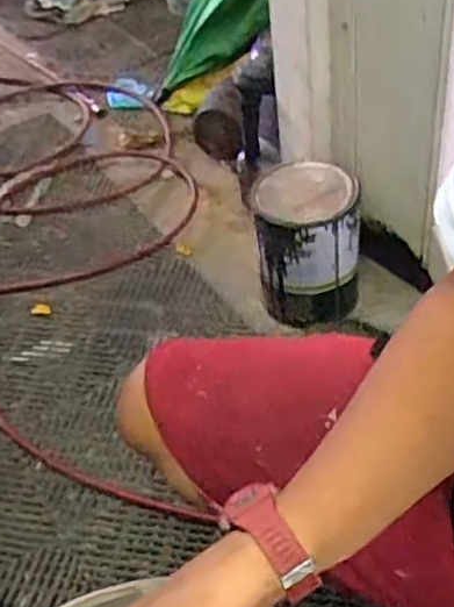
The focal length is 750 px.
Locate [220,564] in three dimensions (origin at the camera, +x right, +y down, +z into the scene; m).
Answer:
(-0.004, 0.153, 0.421)

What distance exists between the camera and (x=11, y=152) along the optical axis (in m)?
1.649

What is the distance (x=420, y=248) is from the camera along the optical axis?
1.187 meters

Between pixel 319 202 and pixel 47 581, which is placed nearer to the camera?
pixel 47 581

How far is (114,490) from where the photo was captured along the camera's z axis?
1.007 meters

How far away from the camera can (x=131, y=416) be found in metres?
0.683

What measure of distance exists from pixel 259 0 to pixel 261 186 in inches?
20.95

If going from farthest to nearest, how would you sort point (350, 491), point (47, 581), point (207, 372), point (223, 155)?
1. point (223, 155)
2. point (47, 581)
3. point (207, 372)
4. point (350, 491)

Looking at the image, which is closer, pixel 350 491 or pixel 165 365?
pixel 350 491

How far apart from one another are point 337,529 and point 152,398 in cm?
25.2

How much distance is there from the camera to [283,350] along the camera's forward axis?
0.671m

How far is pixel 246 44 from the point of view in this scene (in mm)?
1580

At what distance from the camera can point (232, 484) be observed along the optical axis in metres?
0.593

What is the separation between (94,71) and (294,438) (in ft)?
5.272

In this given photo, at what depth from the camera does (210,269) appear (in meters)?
1.334

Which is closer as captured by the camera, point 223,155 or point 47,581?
point 47,581

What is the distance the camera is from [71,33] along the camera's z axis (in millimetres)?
2075

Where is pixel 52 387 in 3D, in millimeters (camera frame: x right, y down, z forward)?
(-266, 134, 1166)

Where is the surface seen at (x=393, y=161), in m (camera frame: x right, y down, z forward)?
(0.261, -0.216, 1.196)

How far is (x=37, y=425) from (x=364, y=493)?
0.765 m

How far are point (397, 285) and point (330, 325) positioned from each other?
124 mm

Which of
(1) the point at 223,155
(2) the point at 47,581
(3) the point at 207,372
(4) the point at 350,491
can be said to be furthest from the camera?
(1) the point at 223,155

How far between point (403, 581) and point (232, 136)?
1125 millimetres
